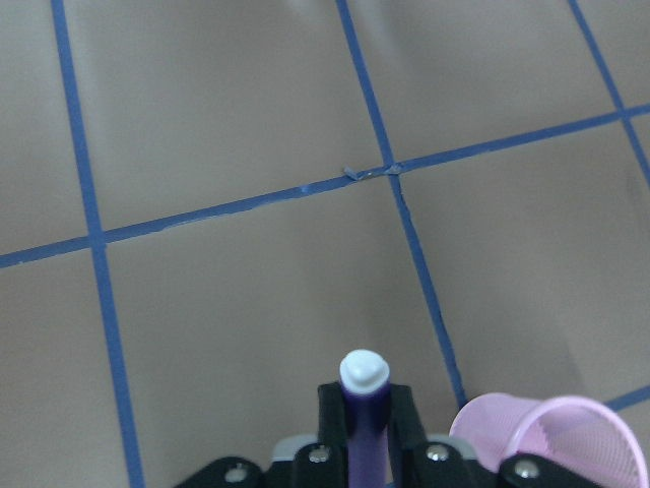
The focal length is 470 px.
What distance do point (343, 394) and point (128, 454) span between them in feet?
0.847

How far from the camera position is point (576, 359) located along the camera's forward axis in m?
0.390

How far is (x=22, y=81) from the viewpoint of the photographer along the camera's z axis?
0.388 meters

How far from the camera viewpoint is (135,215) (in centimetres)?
37.4

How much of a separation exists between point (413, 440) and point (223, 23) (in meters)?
0.412

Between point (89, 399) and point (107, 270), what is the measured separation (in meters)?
0.094

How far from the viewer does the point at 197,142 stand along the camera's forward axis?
1.295ft

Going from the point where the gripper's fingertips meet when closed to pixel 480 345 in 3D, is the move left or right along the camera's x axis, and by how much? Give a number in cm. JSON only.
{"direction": "right", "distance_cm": 11.2}

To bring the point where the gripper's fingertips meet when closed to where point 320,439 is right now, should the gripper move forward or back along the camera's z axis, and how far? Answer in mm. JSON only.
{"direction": "back", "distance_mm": 41}

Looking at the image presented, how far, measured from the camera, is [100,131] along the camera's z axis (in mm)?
386

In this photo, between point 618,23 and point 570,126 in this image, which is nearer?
point 570,126

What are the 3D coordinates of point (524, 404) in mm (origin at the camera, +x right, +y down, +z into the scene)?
(131, 105, 312)

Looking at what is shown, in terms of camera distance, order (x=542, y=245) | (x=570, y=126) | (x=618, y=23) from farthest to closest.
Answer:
(x=618, y=23)
(x=570, y=126)
(x=542, y=245)

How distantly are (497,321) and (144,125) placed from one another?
0.335 meters

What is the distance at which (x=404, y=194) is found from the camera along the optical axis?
0.407 m

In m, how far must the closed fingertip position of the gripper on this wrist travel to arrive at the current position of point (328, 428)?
0.038

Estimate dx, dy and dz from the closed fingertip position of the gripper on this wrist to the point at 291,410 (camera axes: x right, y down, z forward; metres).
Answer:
(-0.039, 0.066, 0.193)

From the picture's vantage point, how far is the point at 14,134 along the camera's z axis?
37.7 cm

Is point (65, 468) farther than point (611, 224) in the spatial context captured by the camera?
No

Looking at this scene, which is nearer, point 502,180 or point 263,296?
point 263,296

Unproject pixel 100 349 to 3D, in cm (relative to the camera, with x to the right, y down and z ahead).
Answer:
(-16.7, 7.6, 34.6)

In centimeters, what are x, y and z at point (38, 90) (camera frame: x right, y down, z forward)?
(-23.9, -12.8, 38.8)

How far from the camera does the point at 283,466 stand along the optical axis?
0.108m

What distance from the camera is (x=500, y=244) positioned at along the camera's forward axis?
16.02 inches

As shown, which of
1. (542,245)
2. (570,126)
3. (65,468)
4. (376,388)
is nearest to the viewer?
(376,388)

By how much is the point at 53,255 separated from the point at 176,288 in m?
0.095

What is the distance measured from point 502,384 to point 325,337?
147 millimetres
